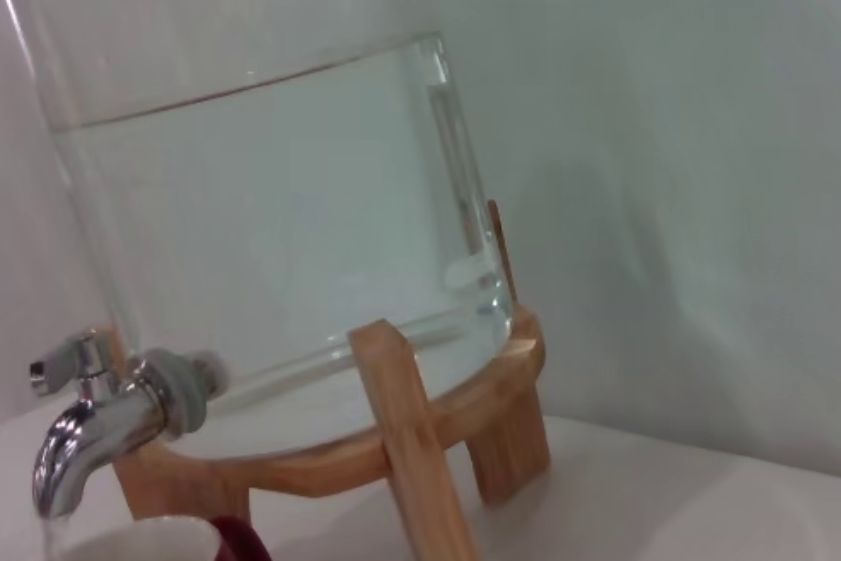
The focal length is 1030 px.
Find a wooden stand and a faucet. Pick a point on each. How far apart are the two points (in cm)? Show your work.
Wooden stand: pixel (490, 413), depth ≈ 37.9 cm
Faucet: pixel (120, 413), depth ≈ 35.4 cm
Offset in the image plane ≈ 12.4 cm
Depth offset = 37.9 - 35.4 = 2.5 cm
Total distance = sqrt(offset in the image plane^2 + depth offset^2) = sqrt(12.4^2 + 2.5^2) = 12.6 cm
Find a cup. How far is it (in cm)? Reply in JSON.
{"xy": [168, 546], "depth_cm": 36.8}
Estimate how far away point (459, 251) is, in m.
0.385
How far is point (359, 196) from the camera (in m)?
0.358
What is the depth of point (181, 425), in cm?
36.6
